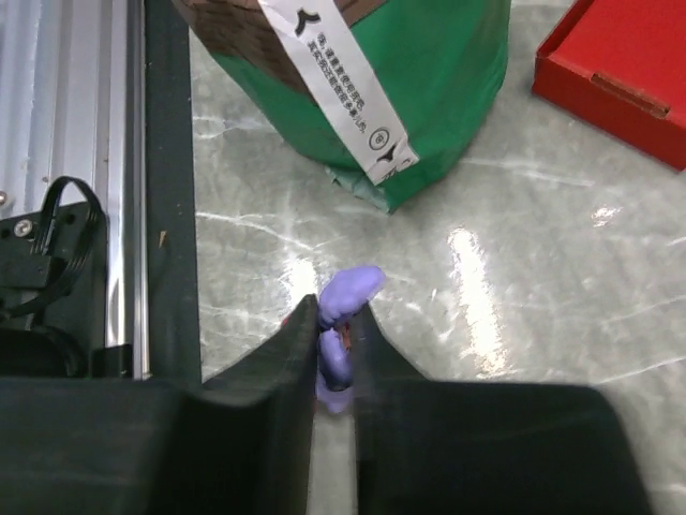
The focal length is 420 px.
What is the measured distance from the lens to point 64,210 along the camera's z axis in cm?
23.3

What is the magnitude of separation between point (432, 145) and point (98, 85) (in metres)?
0.23

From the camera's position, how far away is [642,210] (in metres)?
0.19

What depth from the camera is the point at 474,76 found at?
0.17 meters

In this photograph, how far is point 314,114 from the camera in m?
0.16

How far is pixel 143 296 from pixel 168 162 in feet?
0.27

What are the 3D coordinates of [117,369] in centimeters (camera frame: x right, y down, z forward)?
(-11.8, 5.8, 21.1)

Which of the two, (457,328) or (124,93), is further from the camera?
(124,93)

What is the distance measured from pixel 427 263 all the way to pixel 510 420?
0.17m

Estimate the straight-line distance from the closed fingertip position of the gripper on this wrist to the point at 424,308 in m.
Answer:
0.06

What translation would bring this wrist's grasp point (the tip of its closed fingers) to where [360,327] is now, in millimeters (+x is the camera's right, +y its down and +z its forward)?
(8, 1, -38)

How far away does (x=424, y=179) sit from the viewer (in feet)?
0.65

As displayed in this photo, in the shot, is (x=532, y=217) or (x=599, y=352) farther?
(x=532, y=217)

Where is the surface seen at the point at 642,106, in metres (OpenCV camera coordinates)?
(0.128, -0.065, 0.183)

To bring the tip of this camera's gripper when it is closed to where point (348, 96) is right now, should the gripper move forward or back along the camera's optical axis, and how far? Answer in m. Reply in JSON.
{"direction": "back", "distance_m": 0.020}

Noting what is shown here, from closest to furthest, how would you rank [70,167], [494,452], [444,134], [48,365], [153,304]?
1. [494,452]
2. [444,134]
3. [48,365]
4. [153,304]
5. [70,167]

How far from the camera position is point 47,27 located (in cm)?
28.5

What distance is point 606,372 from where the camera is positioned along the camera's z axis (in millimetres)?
178

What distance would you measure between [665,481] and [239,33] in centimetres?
22.8

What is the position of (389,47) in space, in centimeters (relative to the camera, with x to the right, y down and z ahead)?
(1.1, -6.1, 12.3)

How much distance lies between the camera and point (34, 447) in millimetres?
31

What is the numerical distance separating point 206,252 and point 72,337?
7.8 centimetres

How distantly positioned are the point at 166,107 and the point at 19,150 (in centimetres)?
9.4

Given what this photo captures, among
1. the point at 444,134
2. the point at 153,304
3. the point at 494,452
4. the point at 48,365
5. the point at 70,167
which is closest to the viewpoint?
the point at 494,452

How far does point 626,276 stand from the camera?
0.19 metres

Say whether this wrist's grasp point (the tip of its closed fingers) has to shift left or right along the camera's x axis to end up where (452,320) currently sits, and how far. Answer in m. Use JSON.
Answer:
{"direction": "right", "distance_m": 0.052}

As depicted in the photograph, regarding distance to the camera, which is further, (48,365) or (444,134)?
(48,365)
